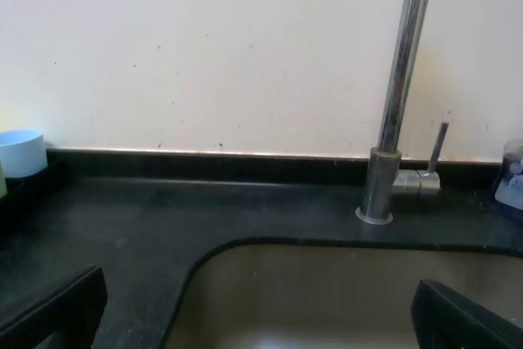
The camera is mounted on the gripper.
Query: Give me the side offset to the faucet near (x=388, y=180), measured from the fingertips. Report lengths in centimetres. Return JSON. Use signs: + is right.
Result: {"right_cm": 15.5}
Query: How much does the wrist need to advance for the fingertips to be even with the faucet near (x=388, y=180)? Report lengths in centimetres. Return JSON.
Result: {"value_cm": 27.7}
